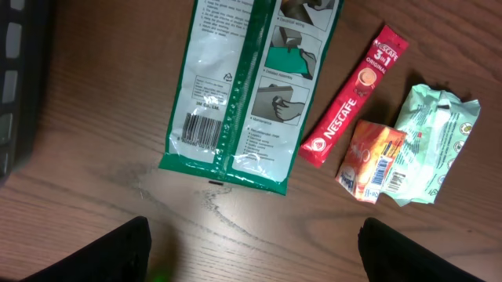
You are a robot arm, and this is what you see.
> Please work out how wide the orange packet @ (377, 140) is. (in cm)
Looks like 4.6 cm.
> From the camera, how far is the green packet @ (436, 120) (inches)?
Somewhere near 10.2 in.
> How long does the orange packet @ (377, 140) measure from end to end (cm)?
Approximately 7.2 cm.
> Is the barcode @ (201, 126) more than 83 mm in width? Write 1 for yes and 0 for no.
0
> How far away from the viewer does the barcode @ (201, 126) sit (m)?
Approximately 0.255 m.
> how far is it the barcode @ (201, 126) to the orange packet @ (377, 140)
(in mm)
About 168 mm apart.
